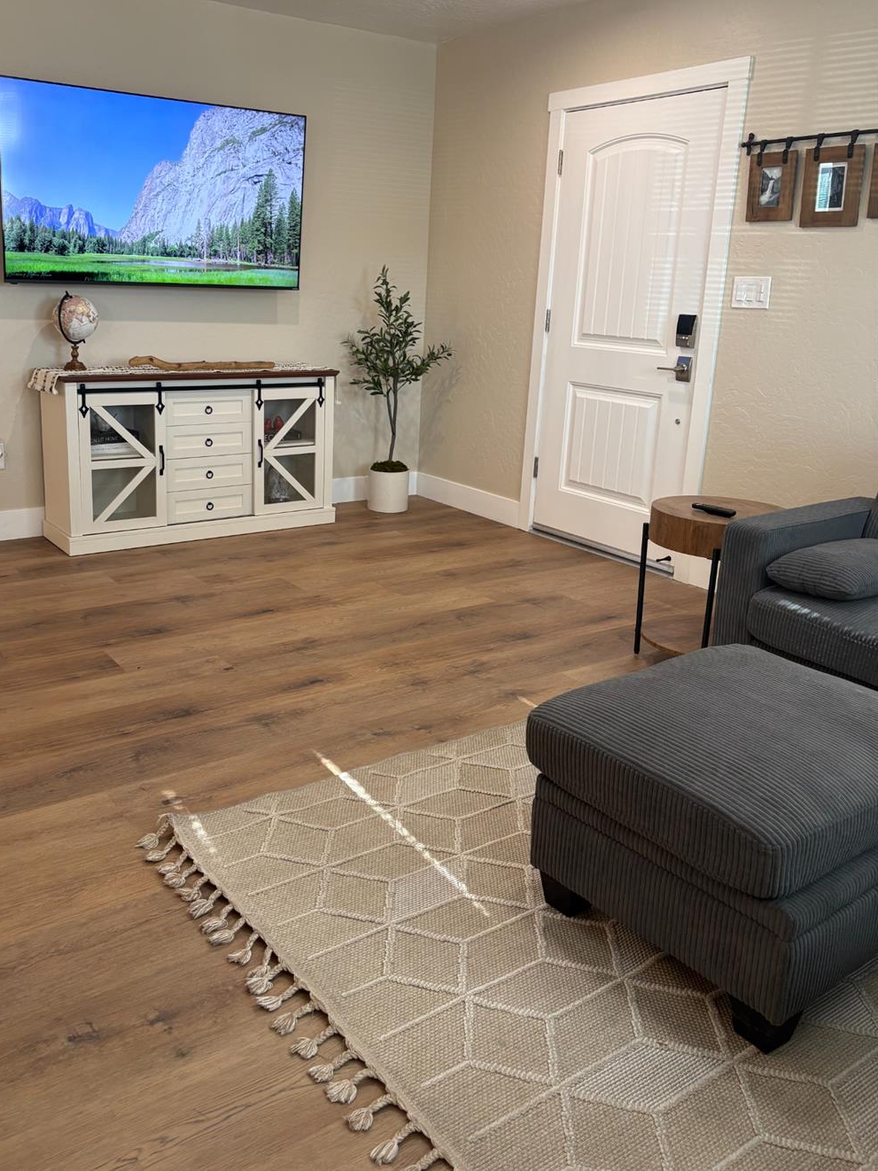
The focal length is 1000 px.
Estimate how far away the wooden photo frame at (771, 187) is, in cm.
367.7
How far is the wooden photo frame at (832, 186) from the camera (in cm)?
348.1
